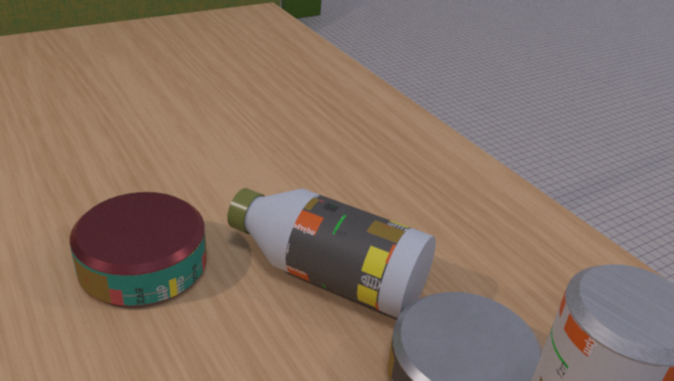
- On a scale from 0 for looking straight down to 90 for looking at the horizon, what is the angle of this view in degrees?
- 55 deg
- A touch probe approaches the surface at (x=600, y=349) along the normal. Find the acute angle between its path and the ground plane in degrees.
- 1 deg
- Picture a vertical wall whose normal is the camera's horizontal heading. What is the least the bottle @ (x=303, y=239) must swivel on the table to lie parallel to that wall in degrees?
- 28 deg
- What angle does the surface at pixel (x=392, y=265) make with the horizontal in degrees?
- 45 deg
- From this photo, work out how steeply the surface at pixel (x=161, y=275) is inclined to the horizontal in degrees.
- 90 deg
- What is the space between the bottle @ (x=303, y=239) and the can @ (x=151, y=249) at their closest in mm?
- 16 millimeters
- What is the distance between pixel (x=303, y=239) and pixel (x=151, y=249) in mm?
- 95 millimeters
